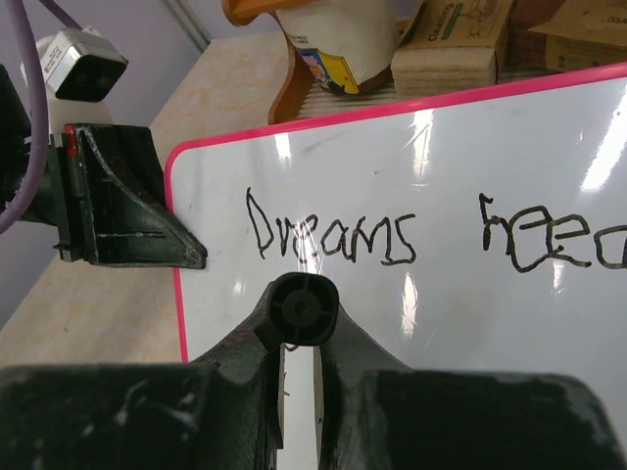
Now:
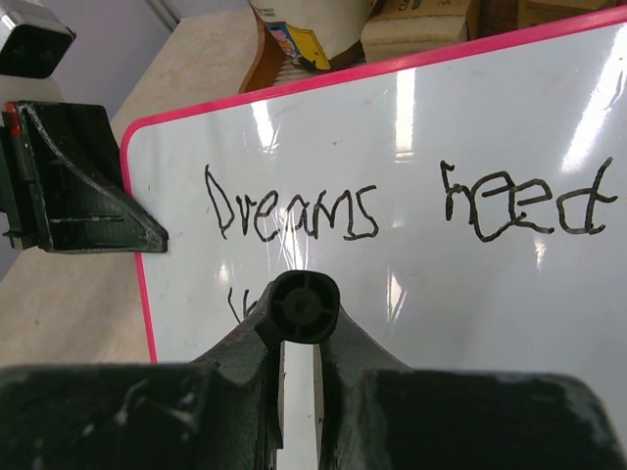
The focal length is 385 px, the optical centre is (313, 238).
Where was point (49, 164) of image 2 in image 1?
[100, 182]
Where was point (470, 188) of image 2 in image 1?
[508, 220]
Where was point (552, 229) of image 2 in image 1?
[589, 263]
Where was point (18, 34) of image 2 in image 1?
[81, 64]
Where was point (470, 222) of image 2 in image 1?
[507, 253]
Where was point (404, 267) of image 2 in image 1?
[440, 293]
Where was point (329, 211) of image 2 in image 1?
[368, 237]
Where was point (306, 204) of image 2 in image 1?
[345, 228]
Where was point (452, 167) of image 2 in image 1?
[490, 200]
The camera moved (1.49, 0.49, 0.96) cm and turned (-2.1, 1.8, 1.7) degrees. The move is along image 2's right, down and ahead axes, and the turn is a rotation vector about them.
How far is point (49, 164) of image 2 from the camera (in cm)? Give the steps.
Same point in image 1: (100, 182)
Lens distortion: small
Without the rotation = (100, 182) rotated by (2.1, -1.8, -1.7) degrees = (81, 173)
Disparity in x = 81 − 49 = 32 px
Pixels from centre = 81 − 313 = -232 px
Depth = (focal length × move right − pixels from centre × move ahead) / disparity = (385 × 1.49 − (-232) × 0.96) / 32 = (573.65 − (-222.72)) / 32 = 796.37 / 32 = 24.9 cm
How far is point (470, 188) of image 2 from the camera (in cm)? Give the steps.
Same point in image 1: (508, 220)
Lens distortion: small
Without the rotation = (508, 220) rotated by (2.1, -1.8, -1.7) degrees = (493, 201)
Disparity in x = 493 − 470 = 23 px
Pixels from centre = 493 − 313 = 180 px
Depth = (focal length × move right − pixels from centre × move ahead) / disparity = (385 × 1.49 − 180 × 0.96) / 23 = (573.65 − 172.8) / 23 = 400.85 / 23 = 17.4 cm
